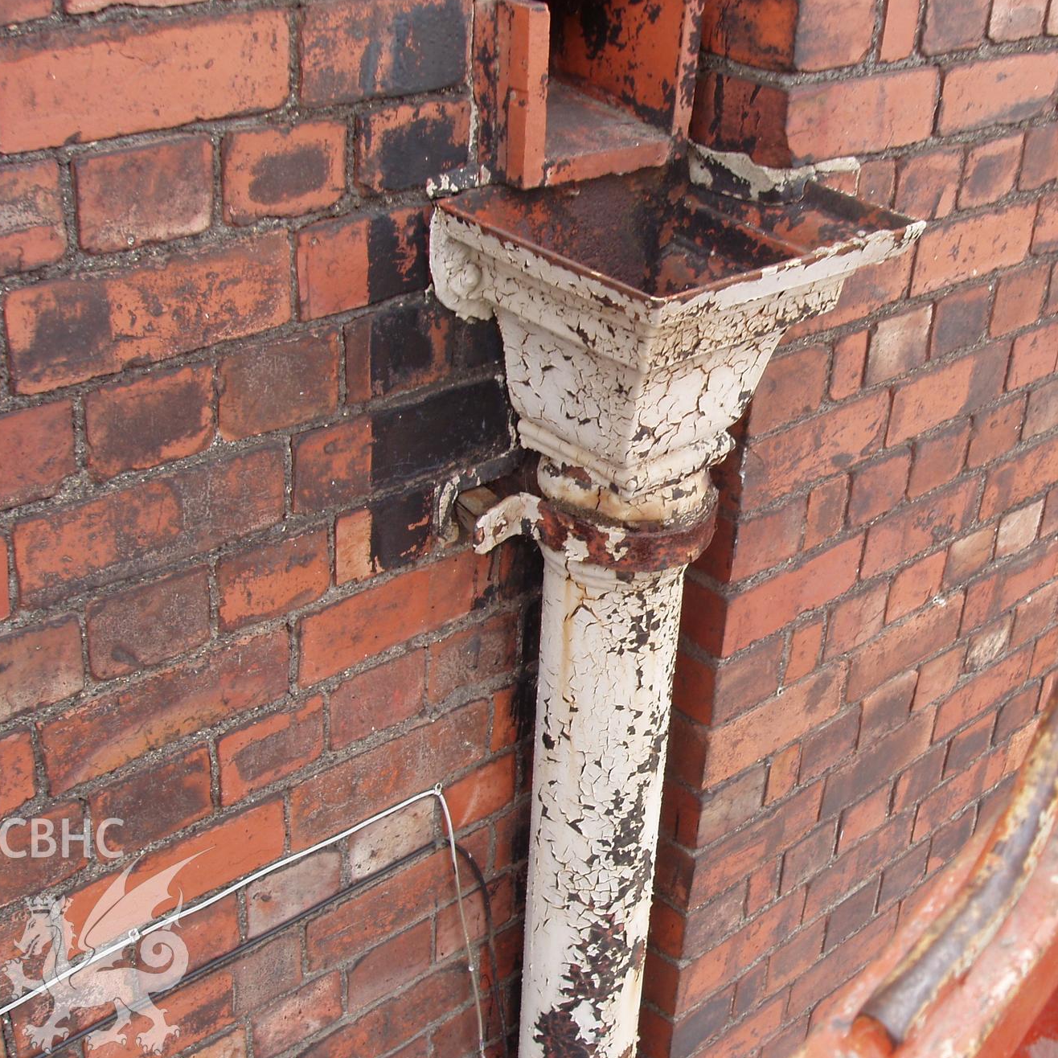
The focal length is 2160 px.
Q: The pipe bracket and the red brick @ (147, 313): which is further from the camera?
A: the pipe bracket
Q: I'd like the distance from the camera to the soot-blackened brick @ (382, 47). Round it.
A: 5ft
